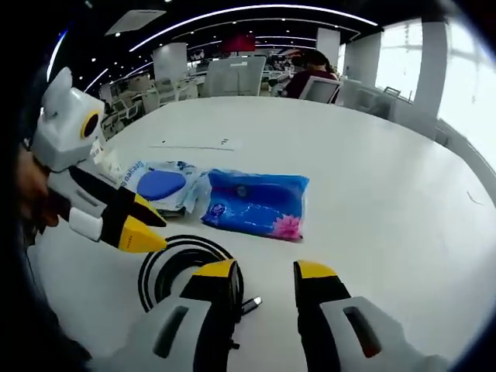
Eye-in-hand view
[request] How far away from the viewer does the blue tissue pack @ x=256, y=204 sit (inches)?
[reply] about 9 in
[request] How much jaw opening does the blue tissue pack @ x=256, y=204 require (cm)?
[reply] about 8 cm
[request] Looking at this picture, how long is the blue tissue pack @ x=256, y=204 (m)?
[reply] about 0.13 m
